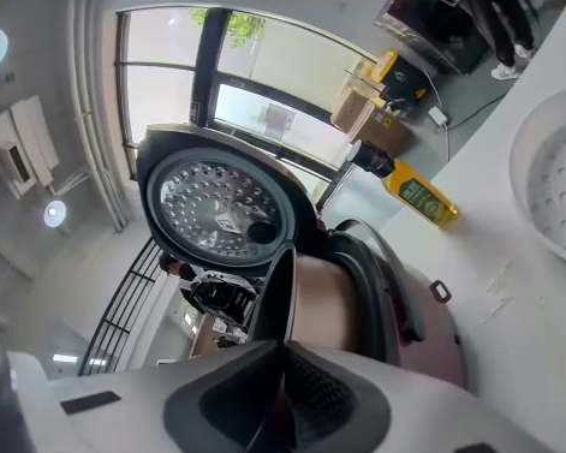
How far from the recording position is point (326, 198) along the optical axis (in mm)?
3381

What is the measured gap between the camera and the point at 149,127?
0.17 m

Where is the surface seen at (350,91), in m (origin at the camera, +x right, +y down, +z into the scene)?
(0.740, -1.547, 1.800)

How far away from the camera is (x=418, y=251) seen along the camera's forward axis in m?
0.29

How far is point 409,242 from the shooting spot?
1.061 ft

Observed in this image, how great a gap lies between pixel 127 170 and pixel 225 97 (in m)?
3.11

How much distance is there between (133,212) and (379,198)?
5682mm

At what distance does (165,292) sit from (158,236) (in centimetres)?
431.5

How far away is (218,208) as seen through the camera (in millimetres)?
269

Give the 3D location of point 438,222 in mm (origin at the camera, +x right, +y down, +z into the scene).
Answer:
(253, -14, 245)

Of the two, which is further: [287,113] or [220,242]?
[287,113]

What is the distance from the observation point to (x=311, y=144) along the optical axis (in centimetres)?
279.1

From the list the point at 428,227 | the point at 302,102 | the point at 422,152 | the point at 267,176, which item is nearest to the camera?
the point at 267,176

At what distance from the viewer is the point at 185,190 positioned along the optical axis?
0.24 m

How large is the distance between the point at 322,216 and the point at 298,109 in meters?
1.85

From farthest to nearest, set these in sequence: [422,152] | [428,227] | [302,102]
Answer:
[302,102]
[422,152]
[428,227]

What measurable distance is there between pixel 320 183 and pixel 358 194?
1.00 meters

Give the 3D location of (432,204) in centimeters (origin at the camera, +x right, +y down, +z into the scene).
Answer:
(22.4, -4.0, 23.2)

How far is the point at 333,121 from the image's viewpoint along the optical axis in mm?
2106

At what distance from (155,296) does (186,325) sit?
7.385 ft

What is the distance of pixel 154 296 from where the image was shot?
332.3 cm

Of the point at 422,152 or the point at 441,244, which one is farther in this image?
the point at 422,152

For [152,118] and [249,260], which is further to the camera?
[152,118]
